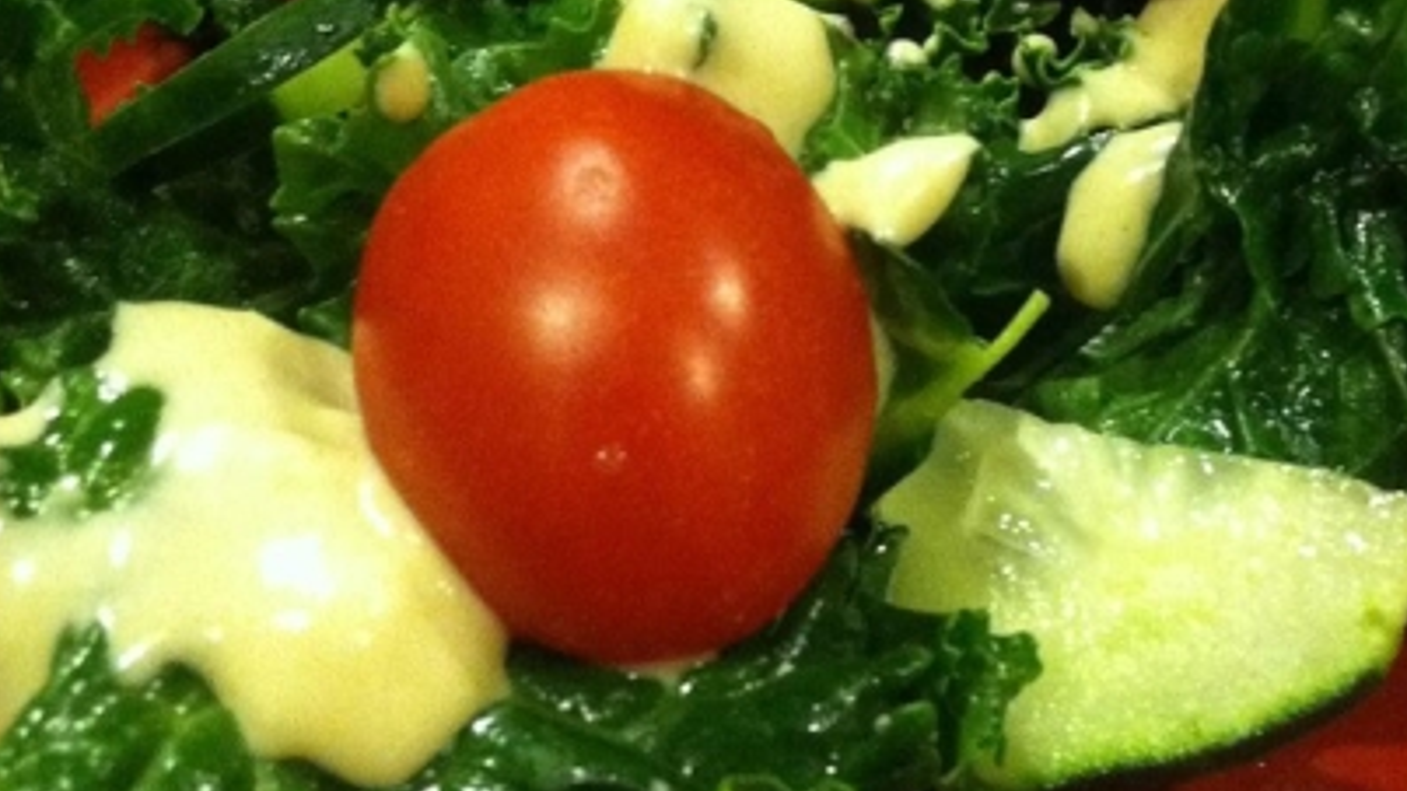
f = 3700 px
**Which is farther out, the surface at (x=106, y=222) or the cherry tomato near (x=614, y=365)? Answer in a sentence.**
Of the surface at (x=106, y=222) and the cherry tomato near (x=614, y=365), the camera is farther from the surface at (x=106, y=222).

**The surface at (x=803, y=789) further away than the surface at (x=99, y=194)? Reply YES or NO.**
NO

**Range to the cucumber slice near (x=1156, y=586)? Answer in a sentence.**
The depth at the cucumber slice near (x=1156, y=586) is 18.5 cm.

**Guess how far the surface at (x=26, y=36) is from the lens. Answer in a sentence.**
Seen from the camera, the surface at (x=26, y=36) lies at a depth of 19.8 cm.

**How far from the cucumber slice near (x=1156, y=586) is the cherry tomato near (x=614, y=365)? Answer in a sentence.**
A straight line from the cherry tomato near (x=614, y=365) to the cucumber slice near (x=1156, y=586) would be 3.2 cm long.

**What is the direct line distance between the surface at (x=106, y=222) and the surface at (x=803, y=789)? Answer in a sentence.**
The surface at (x=803, y=789) lies at a distance from the surface at (x=106, y=222) of about 5.3 cm.

**Estimate the distance that separates the surface at (x=26, y=36) and the surface at (x=99, y=194). Answer in a sentence.**
The surface at (x=26, y=36) and the surface at (x=99, y=194) sit about 0.9 cm from each other.

